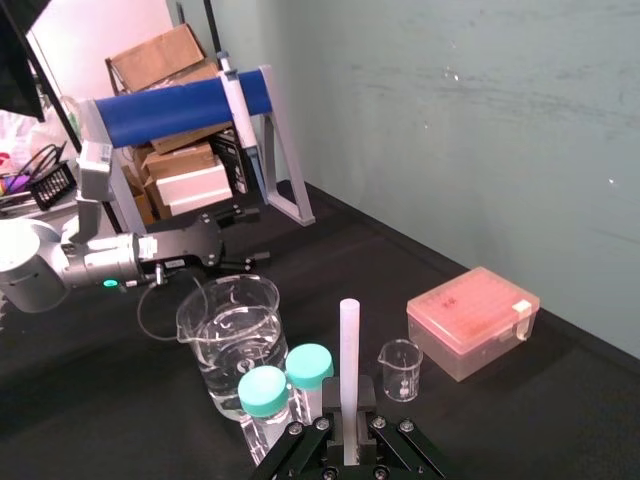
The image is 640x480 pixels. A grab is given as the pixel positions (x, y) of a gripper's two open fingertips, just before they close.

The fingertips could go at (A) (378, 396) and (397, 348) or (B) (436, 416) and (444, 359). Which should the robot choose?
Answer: A

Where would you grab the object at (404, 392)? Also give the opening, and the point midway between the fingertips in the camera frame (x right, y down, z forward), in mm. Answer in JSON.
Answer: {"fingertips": [[368, 373], [433, 375]], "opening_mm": 64, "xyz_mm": [77, 128, 393]}

